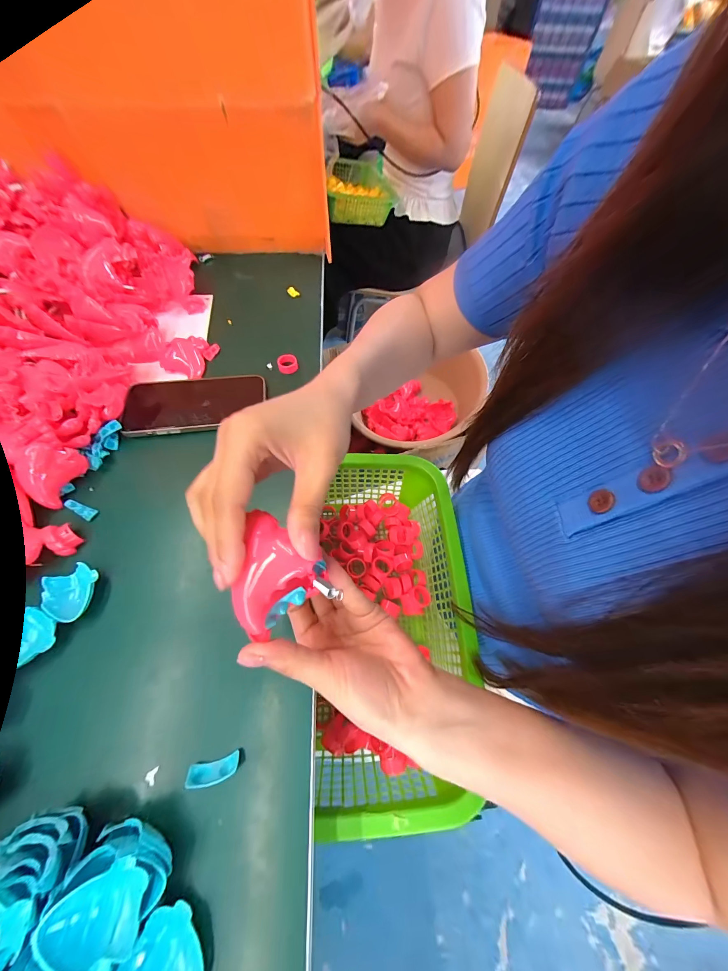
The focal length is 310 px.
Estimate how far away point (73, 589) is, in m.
0.254
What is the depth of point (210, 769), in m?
0.205
